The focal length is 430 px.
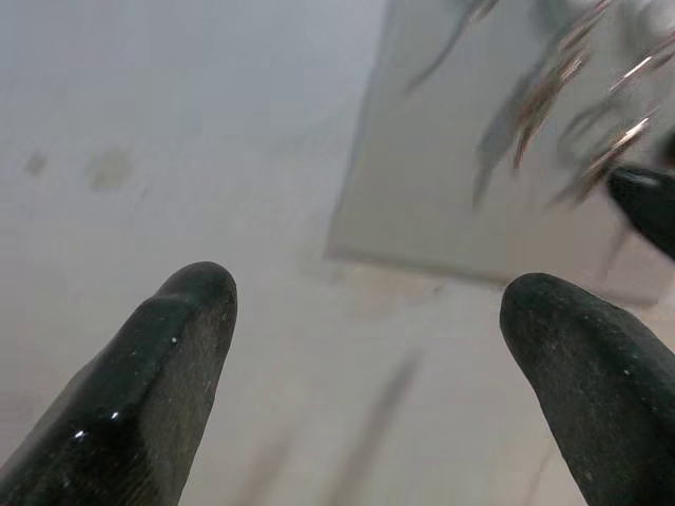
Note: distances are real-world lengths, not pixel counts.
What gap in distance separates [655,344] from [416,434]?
0.345 m

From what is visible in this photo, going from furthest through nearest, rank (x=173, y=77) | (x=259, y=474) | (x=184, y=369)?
(x=259, y=474) > (x=173, y=77) > (x=184, y=369)

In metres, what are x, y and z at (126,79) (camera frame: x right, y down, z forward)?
(-0.121, -0.099, 0.236)

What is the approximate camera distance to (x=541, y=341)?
85mm

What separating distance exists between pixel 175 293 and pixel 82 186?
221mm

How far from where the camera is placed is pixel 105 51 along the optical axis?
22.9cm

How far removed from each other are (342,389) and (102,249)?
0.674 feet

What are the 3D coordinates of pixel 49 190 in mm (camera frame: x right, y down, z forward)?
(-175, -39, 253)

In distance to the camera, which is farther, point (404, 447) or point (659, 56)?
point (404, 447)

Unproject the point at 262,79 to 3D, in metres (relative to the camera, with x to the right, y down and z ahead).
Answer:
(-0.046, -0.103, 0.248)

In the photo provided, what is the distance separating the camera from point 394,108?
26.6cm

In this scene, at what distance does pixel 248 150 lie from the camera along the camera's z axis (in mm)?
263

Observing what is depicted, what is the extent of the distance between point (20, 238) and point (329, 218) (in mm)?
193

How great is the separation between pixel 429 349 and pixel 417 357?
0.49 inches

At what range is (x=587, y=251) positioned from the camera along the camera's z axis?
32.9cm

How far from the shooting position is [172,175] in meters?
0.261

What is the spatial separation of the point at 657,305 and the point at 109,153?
1.439ft

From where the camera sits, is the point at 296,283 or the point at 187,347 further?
the point at 296,283

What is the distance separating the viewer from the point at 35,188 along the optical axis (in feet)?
0.824

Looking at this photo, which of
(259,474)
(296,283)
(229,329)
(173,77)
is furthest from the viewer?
(259,474)

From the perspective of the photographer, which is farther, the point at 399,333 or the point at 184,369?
the point at 399,333

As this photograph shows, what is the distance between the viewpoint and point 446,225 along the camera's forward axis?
11.92 inches

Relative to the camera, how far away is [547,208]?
30.9 cm
